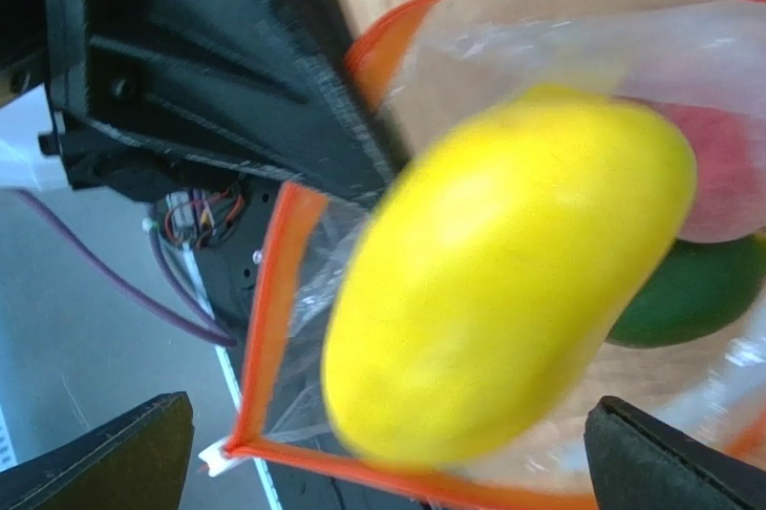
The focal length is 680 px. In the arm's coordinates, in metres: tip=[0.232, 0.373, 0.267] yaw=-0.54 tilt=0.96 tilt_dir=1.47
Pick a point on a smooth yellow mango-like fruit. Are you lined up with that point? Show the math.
Smooth yellow mango-like fruit: pixel (524, 228)
Spot straight below the gripper: (630, 341)
Error right in the image ~ 0.029 m (measured in the arm's xy plane; from this camera angle, the point appears left of the landing spot)
Error up in the image ~ 0.039 m
Image right, in the arm's axes = (cos(yaw), sin(yaw)) = (cos(-0.54), sin(-0.54)) = (0.858, -0.514)
Image up, in the arm's axes = (-sin(yaw), cos(yaw)) = (0.514, 0.858)
Move = error right * image right + error up * image up = 0.029 * (0.858, -0.514) + 0.039 * (0.514, 0.858) = (0.045, 0.019) m
New position = tip + move = (0.232, 0.373) + (0.045, 0.019) = (0.277, 0.392) m
Distance to move = sqrt(0.045**2 + 0.019**2) = 0.049 m
Lined up (within 0.02 m)? 0.049 >= 0.02, so no
